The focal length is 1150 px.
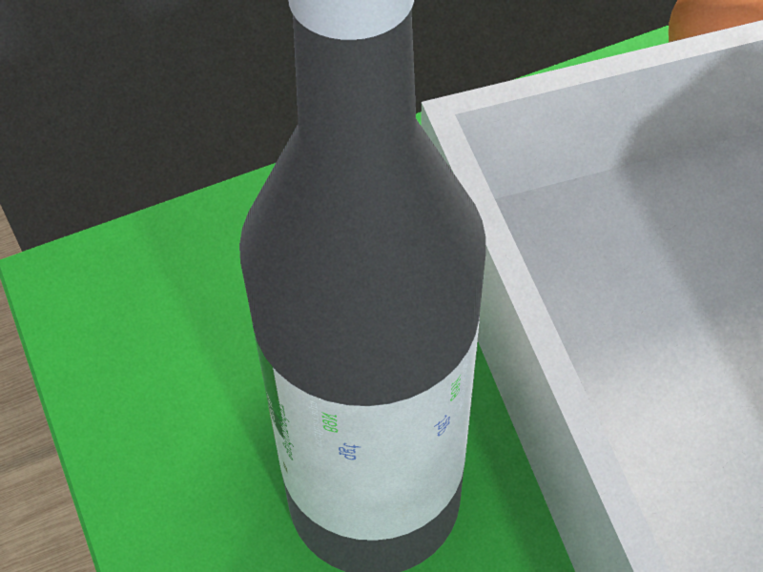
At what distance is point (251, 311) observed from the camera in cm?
36.2

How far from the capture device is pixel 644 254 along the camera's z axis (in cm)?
57.6

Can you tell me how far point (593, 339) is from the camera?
54.8cm

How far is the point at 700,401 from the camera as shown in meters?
0.53

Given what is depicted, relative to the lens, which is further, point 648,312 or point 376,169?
point 648,312

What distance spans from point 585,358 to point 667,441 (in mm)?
54

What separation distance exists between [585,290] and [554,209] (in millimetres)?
52

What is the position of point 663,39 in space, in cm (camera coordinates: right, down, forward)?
(16.3, -14.2, 66.6)

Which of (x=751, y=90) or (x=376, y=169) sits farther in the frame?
(x=751, y=90)

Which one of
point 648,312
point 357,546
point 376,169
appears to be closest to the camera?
point 376,169

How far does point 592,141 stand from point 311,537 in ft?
0.81

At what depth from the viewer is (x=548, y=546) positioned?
493 mm

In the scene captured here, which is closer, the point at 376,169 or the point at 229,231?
the point at 376,169

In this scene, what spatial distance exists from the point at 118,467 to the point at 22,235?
1.975 ft

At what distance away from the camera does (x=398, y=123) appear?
0.29 metres

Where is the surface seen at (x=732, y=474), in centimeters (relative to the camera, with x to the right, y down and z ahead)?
(15.5, 8.3, 50.8)

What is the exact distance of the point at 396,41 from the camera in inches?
10.76

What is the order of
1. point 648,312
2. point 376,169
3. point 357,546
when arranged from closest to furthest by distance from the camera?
1. point 376,169
2. point 357,546
3. point 648,312

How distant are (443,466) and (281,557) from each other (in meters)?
0.11

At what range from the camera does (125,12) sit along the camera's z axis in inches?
36.22

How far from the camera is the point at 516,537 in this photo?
1.627 feet

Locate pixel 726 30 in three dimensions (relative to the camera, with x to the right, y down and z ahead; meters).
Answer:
(0.168, -0.124, 0.562)

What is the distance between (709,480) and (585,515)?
8.5cm
